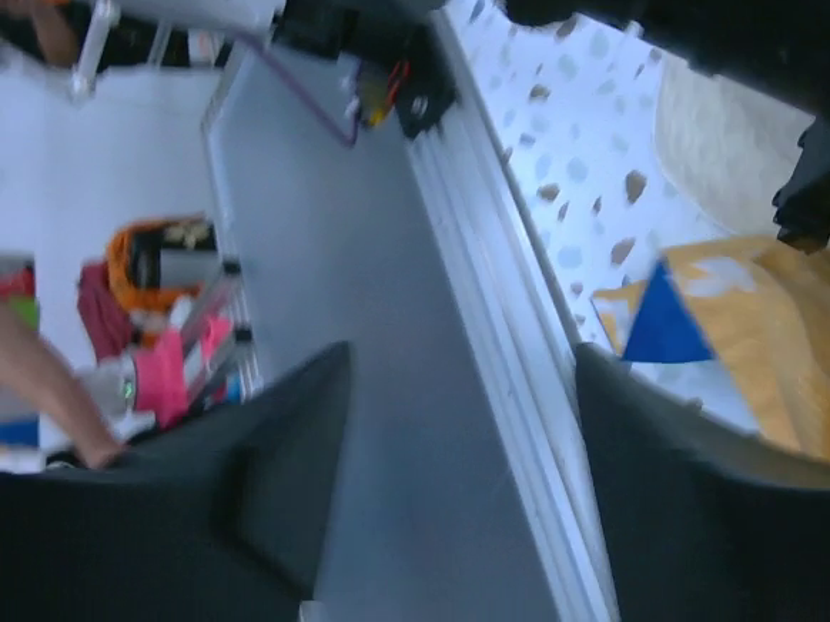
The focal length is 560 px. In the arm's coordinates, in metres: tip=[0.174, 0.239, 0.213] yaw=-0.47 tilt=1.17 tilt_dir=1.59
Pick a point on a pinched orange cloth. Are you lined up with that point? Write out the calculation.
Pinched orange cloth: at (816, 350)
Going straight down, the gripper lands at: (728, 343)
Error right in the picture: about 0.033 m
Error up in the picture: about -0.003 m
Picture right, in the arm's axes = (cos(yaw), sin(yaw)) = (cos(-0.47), sin(-0.47)) = (0.892, -0.453)
Picture up, in the arm's axes = (-sin(yaw), cos(yaw)) = (0.453, 0.892)
Move = error right * picture right + error up * picture up = 0.033 * (0.892, -0.453) + (-0.003) * (0.453, 0.892) = (0.028, -0.018) m
Target = tip + move = (0.174, 0.239) + (0.028, -0.018) = (0.202, 0.221) m
Distance to move = sqrt(0.028^2 + (-0.018)^2) = 0.033 m
Lined up (within 0.02 m)? 0.033 >= 0.02, so no
